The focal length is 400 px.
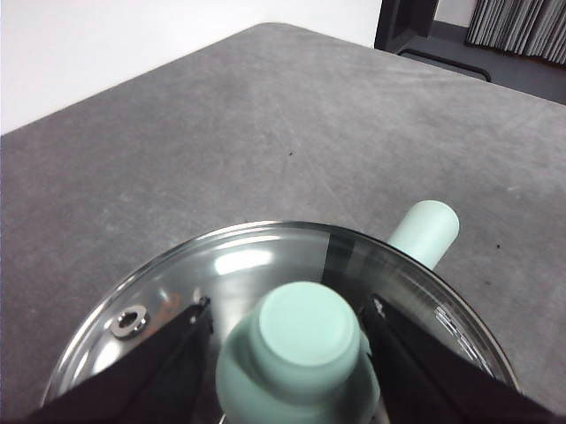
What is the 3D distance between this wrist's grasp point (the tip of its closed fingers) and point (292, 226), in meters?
0.081

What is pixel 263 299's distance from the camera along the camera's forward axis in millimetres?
112

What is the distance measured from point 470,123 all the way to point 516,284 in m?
0.273

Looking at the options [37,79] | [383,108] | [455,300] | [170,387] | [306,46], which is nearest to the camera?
[170,387]

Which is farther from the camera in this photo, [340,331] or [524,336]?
[524,336]

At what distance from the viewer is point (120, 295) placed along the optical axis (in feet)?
0.534

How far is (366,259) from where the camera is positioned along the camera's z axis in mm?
193

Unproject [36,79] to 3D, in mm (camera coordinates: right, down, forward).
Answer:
(-298, -158, 476)

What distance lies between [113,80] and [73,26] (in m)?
0.089

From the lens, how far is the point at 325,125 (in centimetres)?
52.5

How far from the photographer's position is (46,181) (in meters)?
0.414

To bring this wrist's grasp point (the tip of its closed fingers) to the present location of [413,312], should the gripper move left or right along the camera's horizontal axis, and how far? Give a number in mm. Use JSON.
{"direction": "right", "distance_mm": 53}

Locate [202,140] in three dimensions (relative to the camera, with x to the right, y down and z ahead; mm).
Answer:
(-105, -86, 484)

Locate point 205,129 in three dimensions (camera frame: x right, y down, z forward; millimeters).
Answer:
(-105, -104, 502)

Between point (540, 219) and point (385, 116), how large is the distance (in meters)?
0.231

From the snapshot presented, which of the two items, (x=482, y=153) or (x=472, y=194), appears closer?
(x=472, y=194)

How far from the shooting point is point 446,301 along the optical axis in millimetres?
173

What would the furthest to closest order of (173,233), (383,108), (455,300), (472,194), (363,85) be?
(363,85) > (383,108) > (472,194) > (173,233) > (455,300)

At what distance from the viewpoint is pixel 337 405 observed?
0.103 m

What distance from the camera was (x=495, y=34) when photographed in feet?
8.837

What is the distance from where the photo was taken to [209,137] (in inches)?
19.26

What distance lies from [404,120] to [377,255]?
399 mm

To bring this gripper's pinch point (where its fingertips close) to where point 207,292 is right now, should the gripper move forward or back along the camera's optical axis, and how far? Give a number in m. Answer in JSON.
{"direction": "forward", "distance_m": 0.058}

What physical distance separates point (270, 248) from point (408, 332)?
100 mm

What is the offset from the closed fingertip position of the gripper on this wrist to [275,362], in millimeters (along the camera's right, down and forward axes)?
(-4, 7, -24)

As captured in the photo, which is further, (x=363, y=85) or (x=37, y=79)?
(x=363, y=85)

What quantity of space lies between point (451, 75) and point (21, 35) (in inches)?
23.45
